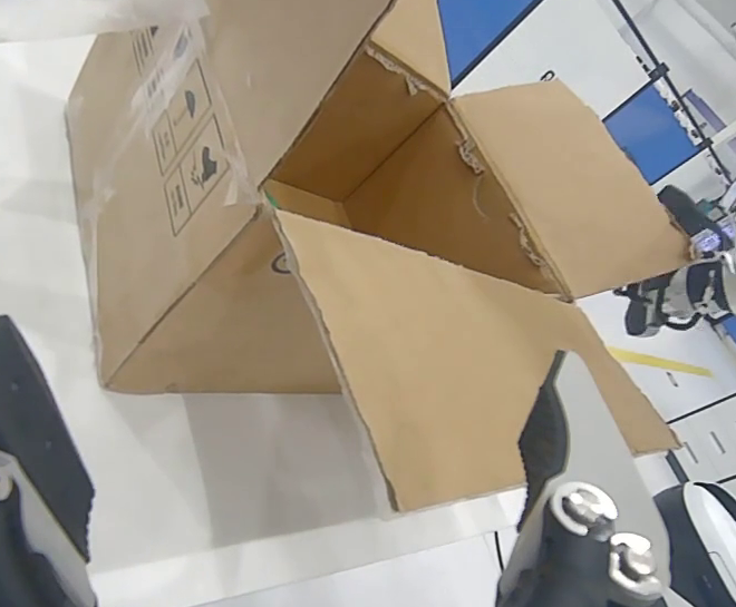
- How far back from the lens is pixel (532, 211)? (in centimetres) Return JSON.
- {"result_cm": 46.8}
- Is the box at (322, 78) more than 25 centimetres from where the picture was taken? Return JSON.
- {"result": false}
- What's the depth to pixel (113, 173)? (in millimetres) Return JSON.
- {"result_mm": 299}
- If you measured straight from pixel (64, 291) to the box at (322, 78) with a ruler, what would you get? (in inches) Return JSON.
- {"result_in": 8.5}
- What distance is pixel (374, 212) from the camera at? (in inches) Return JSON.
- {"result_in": 22.4}
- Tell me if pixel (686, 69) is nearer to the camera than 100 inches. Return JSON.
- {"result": false}
